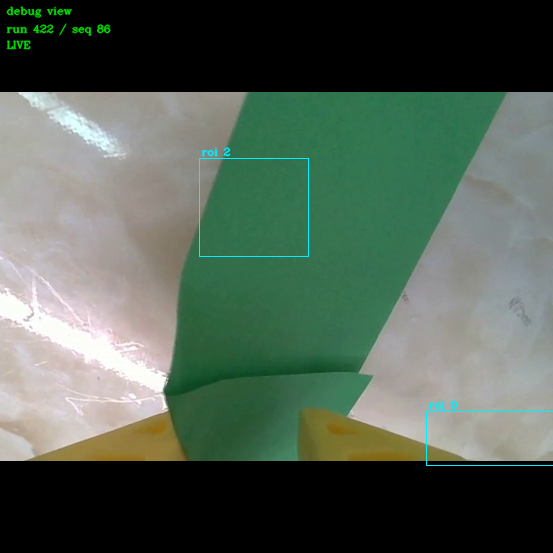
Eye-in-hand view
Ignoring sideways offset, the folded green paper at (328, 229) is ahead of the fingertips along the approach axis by 5 centimeters.
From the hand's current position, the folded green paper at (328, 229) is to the right.
